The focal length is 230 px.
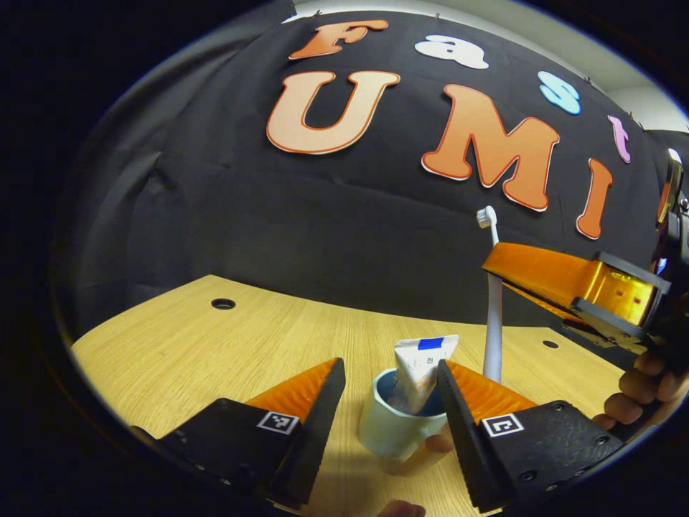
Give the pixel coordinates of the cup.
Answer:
(389,429)

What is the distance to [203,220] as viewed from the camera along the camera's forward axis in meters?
0.548

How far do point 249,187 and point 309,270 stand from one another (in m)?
0.279

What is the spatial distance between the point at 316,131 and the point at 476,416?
59.1cm

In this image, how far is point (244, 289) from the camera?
0.535 metres

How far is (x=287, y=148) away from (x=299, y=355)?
49.1cm

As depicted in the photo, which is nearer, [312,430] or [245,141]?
[312,430]

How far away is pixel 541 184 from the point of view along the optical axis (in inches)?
16.15

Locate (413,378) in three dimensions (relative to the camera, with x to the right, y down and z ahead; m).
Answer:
(0.041, 0.088, 0.125)

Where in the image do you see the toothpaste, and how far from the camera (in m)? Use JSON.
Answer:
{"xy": [419, 362], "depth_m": 0.130}

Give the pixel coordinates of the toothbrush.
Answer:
(493,337)

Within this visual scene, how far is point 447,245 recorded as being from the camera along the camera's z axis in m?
0.486

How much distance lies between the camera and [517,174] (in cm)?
41.8

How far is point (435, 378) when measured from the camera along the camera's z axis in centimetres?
12.4

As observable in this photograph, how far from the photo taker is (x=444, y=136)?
42.8cm

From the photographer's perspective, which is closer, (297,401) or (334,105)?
(297,401)

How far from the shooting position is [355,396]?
24.0 centimetres

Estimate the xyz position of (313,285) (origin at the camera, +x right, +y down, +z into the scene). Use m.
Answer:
(-0.077, 0.072, 0.548)

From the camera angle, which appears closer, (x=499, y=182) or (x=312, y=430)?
(x=312, y=430)

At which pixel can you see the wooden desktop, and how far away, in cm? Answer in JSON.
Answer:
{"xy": [202, 352], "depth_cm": 25.8}

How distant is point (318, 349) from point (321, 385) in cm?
24.8
